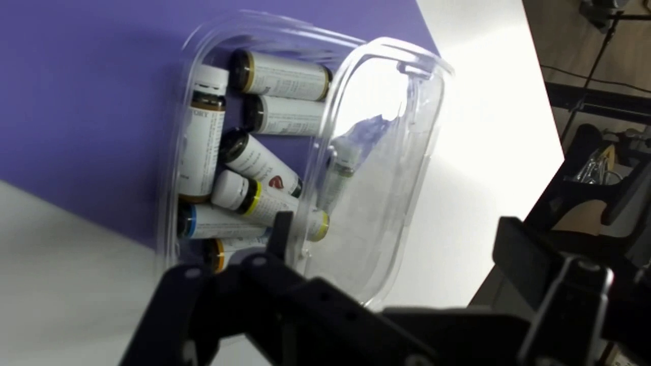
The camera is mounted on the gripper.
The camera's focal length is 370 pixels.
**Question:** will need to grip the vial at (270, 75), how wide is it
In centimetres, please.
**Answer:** 2.3 centimetres

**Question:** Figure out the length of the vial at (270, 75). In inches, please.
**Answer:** 2.5 inches

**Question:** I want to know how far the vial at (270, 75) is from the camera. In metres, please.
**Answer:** 0.216 metres

